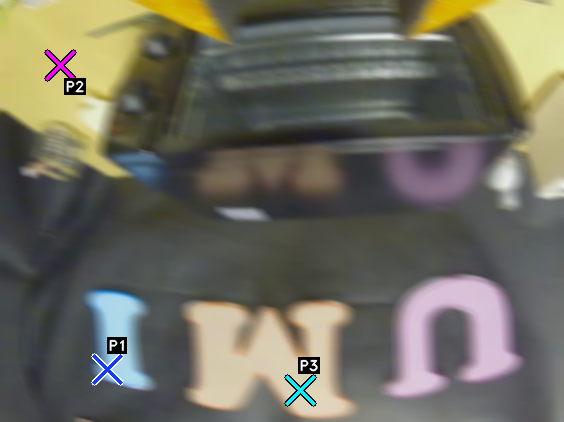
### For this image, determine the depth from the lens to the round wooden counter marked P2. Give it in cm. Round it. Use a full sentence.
Relative to the camera, the round wooden counter marked P2 sits at a depth of 34 centimetres.

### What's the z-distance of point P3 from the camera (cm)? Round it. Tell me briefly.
From the lens, point P3 is about 58 centimetres away.

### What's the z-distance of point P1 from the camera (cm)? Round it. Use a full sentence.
From the viewpoint of this photo, point P1 is 67 centimetres away.

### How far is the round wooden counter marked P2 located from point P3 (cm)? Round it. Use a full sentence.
The actual distance between the round wooden counter marked P2 and point P3 is close to 78 centimetres.

